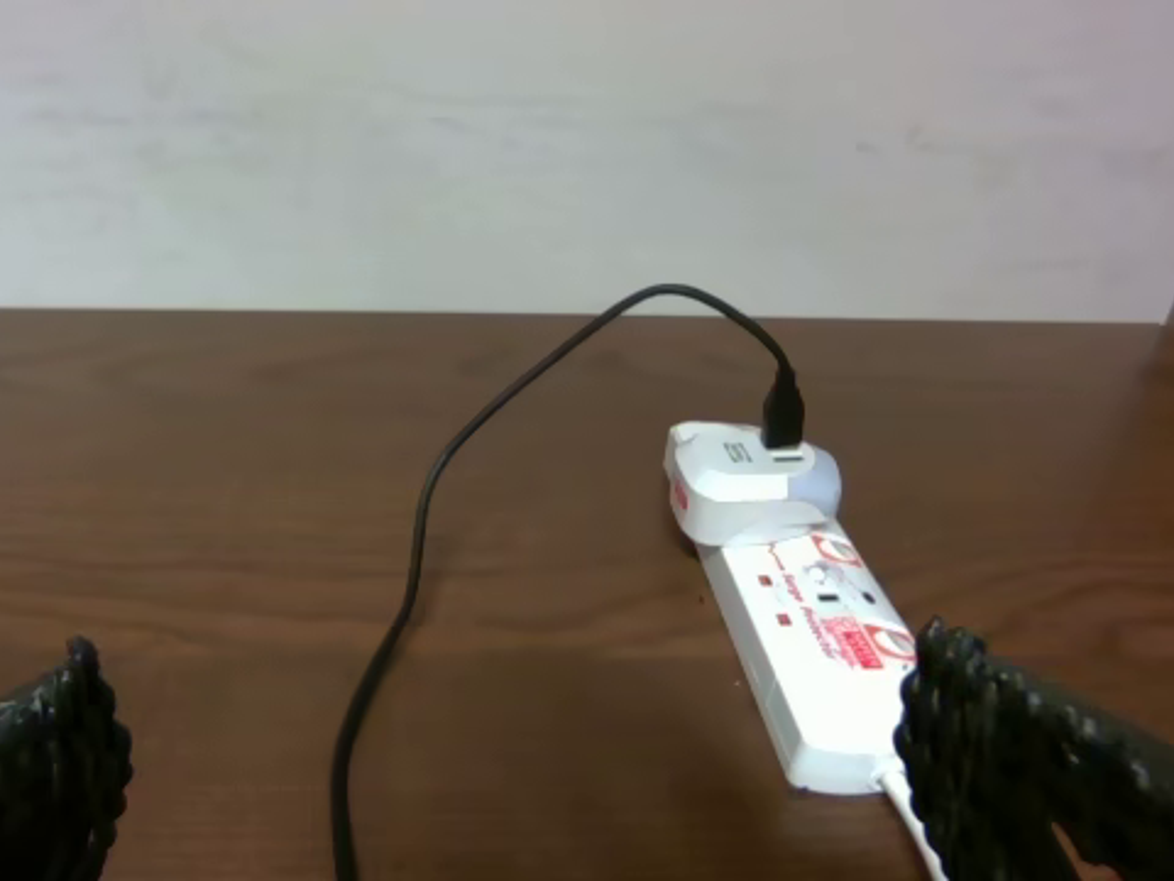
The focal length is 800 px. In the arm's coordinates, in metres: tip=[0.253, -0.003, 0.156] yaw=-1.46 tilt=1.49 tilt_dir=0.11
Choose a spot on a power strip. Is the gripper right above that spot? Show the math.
Power strip: pixel (823, 647)
Where the gripper would land: below the picture
Error right in the picture ≈ 0.123 m
Error up in the picture ≈ 0.156 m
Picture right, in the arm's axes = (cos(yaw), sin(yaw)) = (cos(-1.46), sin(-1.46)) = (0.111, -0.994)
Picture up, in the arm's axes = (-sin(yaw), cos(yaw)) = (0.994, 0.111)
Move = error right · picture right + error up · picture up = 0.123 · (0.111, -0.994) + 0.156 · (0.994, 0.111) = (0.169, -0.105) m
Goal = tip + move = (0.253, -0.003) + (0.169, -0.105) = (0.422, -0.108) m
Distance to move = √(0.169² + (-0.105)²) = 0.199 m
Lined up (within 0.02 m)? 0.199 ≥ 0.02, so no
